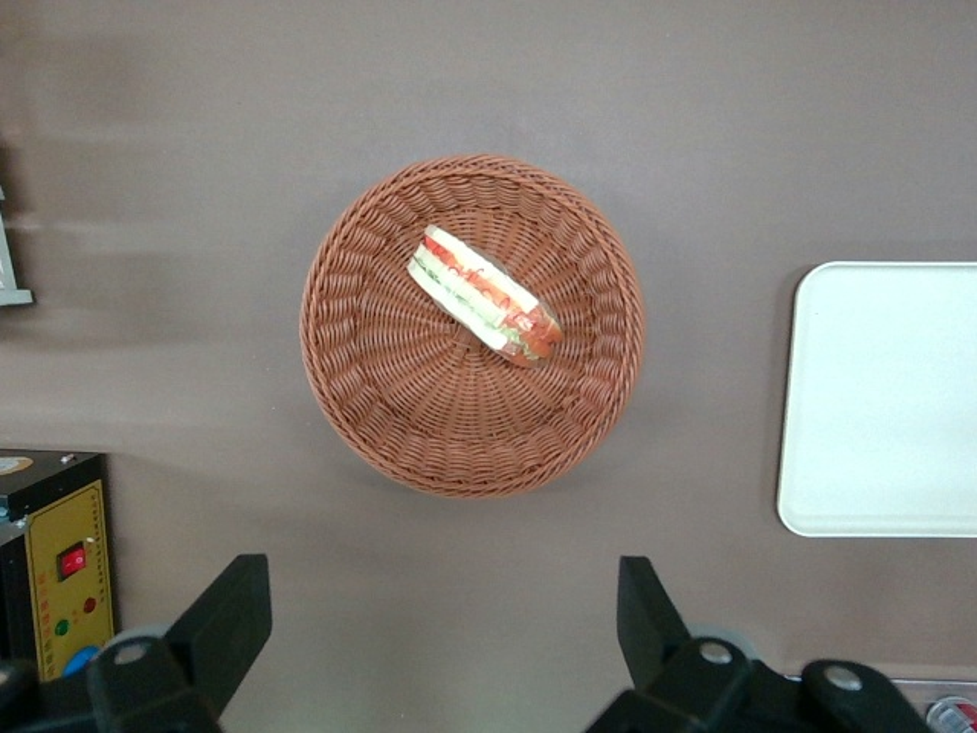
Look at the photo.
Should a centred tool travel away from or towards the right side of the frame to grab the cream tray at (887, 399)?
[1] towards
[2] away from

[1]

When carrying the round reddish-brown basket at (353, 399) past obstacles, does the arm need more clearance than with the sandwich?
[1] yes
[2] no

[1]

Which of the sandwich or the round reddish-brown basket at (353, 399) could be photographed in full against the smaller backdrop?
[1] the sandwich
[2] the round reddish-brown basket

[1]

